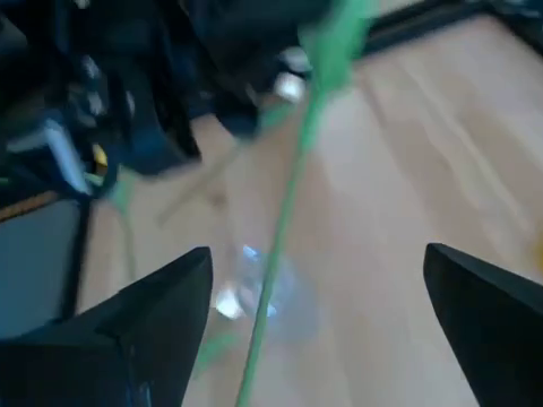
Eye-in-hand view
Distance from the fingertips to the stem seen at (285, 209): 38.9 centimetres.
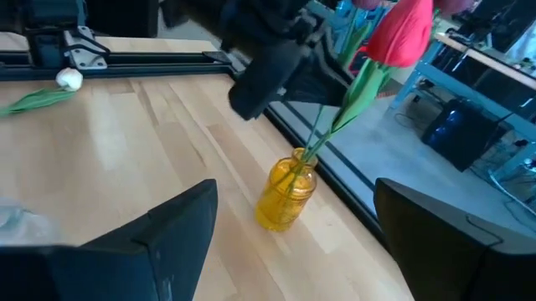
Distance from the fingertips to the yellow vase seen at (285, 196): 25.5 centimetres.
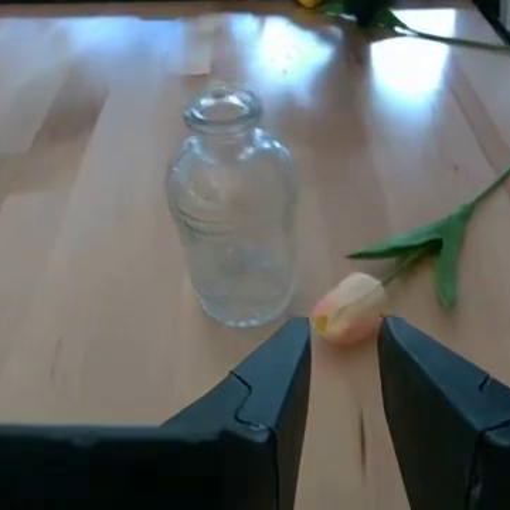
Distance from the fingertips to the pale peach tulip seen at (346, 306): 14.8 centimetres.
